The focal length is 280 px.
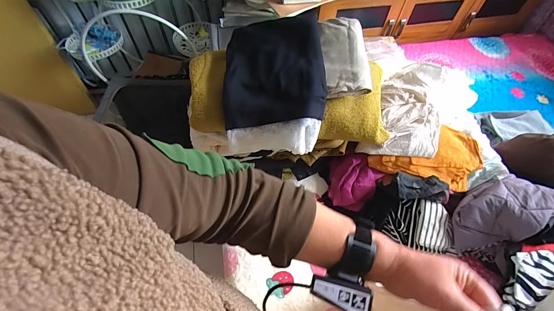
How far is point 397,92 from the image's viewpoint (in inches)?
38.21

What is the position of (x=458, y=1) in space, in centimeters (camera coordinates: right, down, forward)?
(93.1, -79.0, 145.0)

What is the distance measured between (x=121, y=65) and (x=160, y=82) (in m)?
0.491

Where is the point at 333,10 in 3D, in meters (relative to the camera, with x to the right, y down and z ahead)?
(0.271, -0.696, 1.354)

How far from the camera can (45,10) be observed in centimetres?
131.1

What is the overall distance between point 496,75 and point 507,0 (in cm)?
45.2

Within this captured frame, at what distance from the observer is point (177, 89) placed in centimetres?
134.8

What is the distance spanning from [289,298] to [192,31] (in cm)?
130.1

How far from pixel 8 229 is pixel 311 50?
710 mm

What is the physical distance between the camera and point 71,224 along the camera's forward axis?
0.150 meters

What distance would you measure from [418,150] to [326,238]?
2.365ft

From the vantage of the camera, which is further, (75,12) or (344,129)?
(75,12)

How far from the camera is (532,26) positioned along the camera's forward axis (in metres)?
1.668

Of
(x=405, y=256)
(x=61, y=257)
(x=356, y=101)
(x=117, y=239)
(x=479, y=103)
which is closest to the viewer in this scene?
(x=61, y=257)

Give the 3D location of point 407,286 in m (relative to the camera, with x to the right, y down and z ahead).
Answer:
(0.147, 0.146, 0.320)

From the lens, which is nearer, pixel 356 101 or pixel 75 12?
pixel 356 101

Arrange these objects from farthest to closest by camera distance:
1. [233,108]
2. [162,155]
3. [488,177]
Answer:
[488,177], [233,108], [162,155]

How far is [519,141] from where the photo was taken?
0.996 m

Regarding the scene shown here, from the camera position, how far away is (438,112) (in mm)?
958

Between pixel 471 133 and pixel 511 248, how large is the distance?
0.385 meters

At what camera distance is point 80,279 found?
5.61 inches

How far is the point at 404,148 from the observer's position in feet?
3.005

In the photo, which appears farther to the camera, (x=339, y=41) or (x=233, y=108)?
(x=339, y=41)
